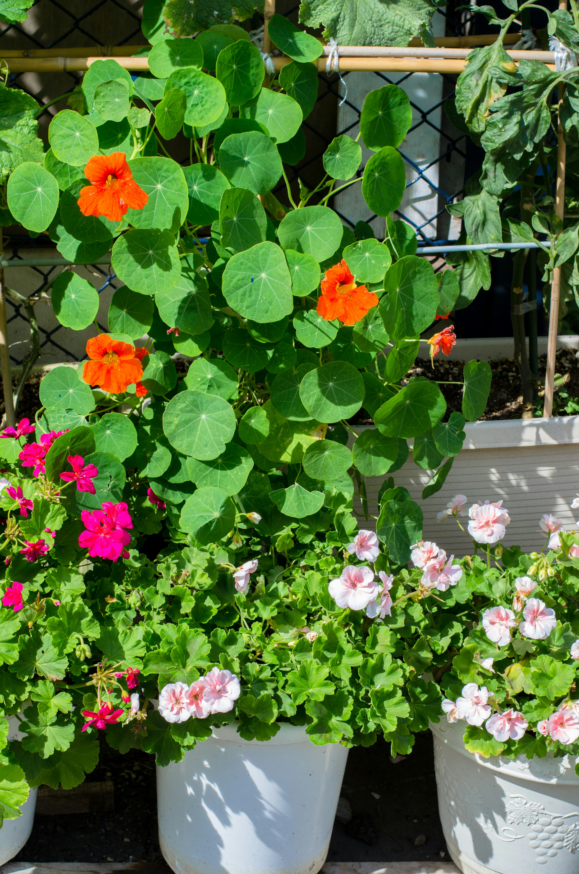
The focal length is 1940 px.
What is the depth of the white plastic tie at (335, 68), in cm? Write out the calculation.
Opposite edges: (328, 42), (343, 103)
True size: about 6.2 cm
Size in pixels = sqrt((343 - 328)^2 + (103 - 42)^2) = 63 px
Depth = focal length * true size / size in pixels = 1940 * 6.2 / 63 = 190.9 cm
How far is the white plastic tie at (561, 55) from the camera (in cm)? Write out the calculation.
Opposite edges: (552, 36), (563, 70)
True size: about 3.7 cm
Size in pixels = sqrt((563 - 552)^2 + (70 - 36)^2) = 36 px
Depth = focal length * true size / size in pixels = 1940 * 3.7 / 36 = 199.4 cm
